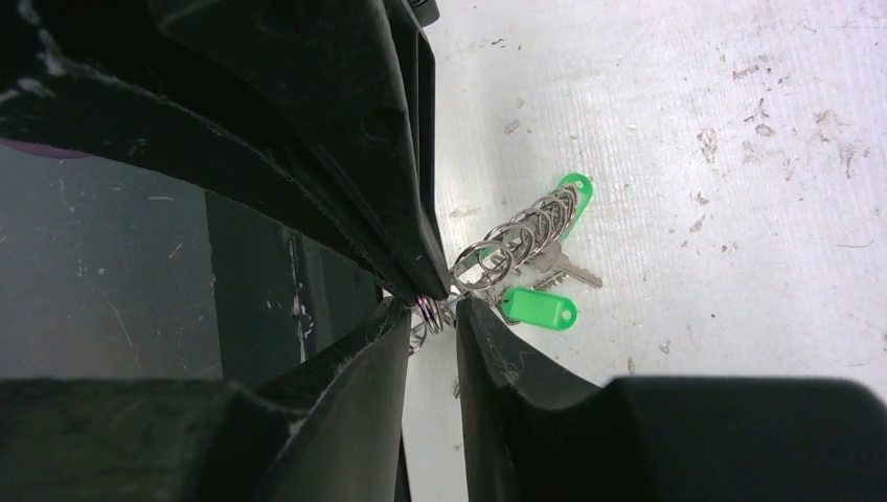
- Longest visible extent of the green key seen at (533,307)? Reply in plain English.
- Estimated 5 centimeters.
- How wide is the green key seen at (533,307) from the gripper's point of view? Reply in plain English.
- Probably around 2 centimeters.
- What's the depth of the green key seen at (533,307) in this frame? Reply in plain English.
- 29 centimeters.
